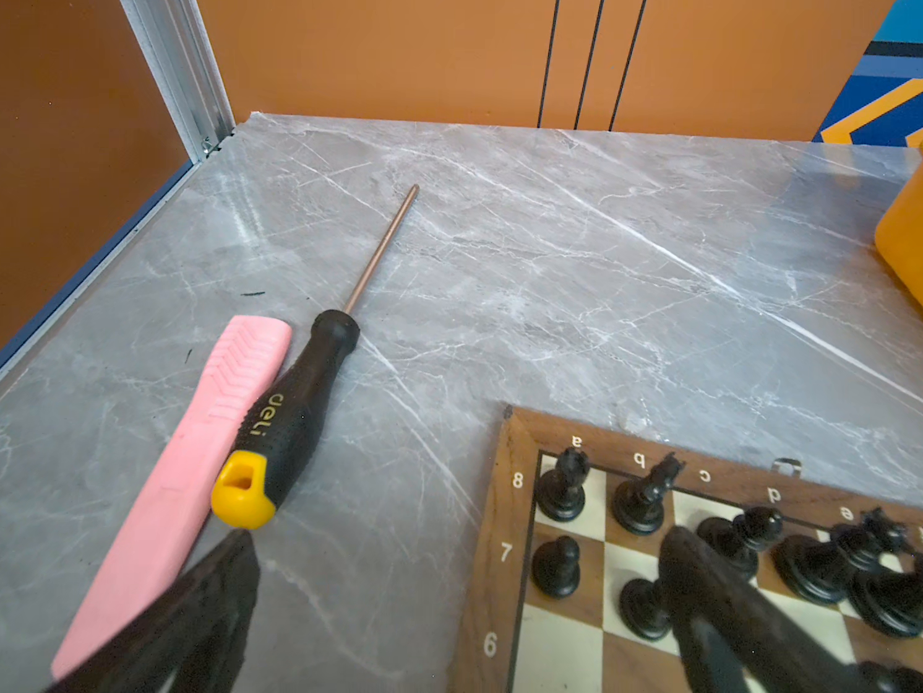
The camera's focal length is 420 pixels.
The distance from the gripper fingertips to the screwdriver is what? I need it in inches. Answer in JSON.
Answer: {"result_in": 3.8}
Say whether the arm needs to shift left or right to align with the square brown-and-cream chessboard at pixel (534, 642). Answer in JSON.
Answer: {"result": "right"}
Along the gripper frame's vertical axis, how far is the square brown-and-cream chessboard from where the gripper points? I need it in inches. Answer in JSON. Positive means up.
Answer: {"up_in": -2.2}
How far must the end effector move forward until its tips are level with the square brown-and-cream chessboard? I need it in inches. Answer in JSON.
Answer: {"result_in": 0.5}
